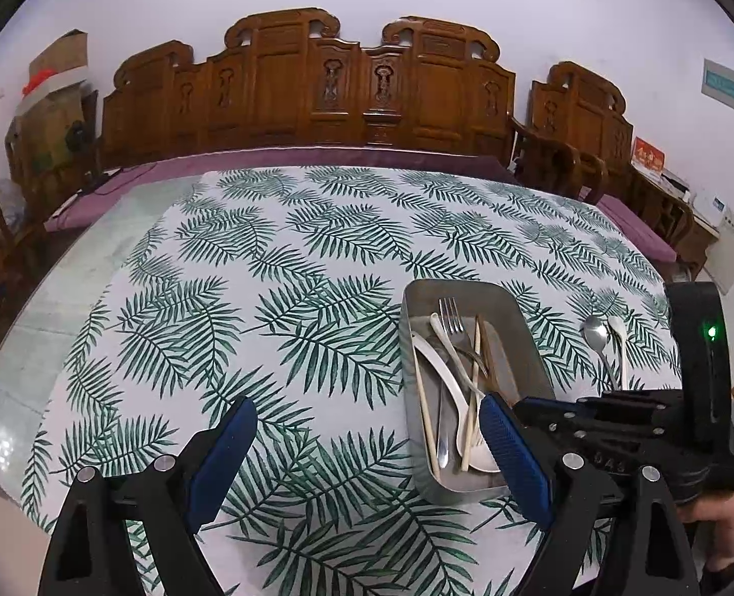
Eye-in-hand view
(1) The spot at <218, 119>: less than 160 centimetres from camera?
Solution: yes
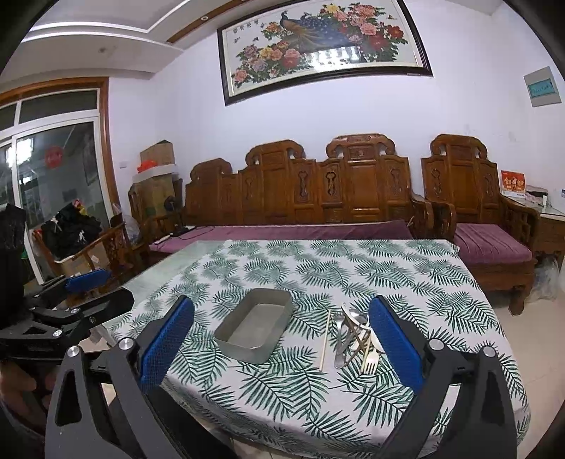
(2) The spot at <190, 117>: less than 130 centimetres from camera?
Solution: no
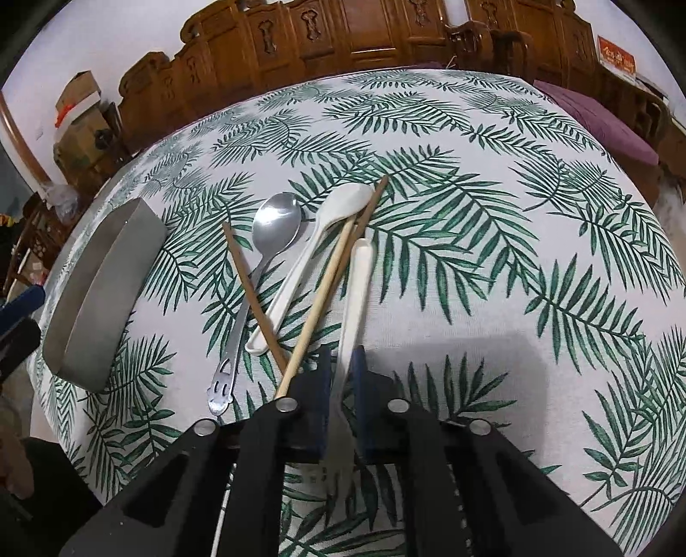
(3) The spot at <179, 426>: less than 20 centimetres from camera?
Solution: yes
